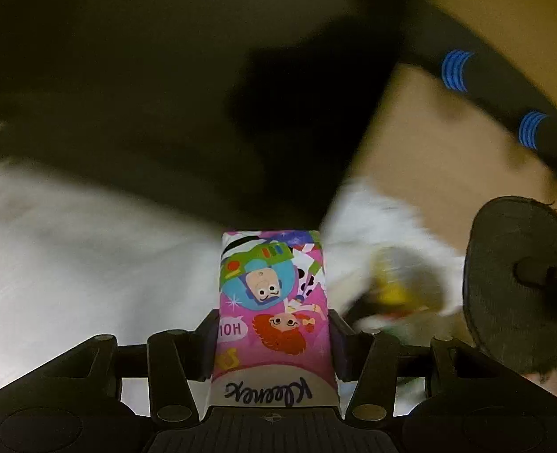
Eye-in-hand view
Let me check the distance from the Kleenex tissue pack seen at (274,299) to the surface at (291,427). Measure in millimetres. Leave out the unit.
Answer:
66
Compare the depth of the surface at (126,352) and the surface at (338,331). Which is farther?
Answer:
surface at (338,331)
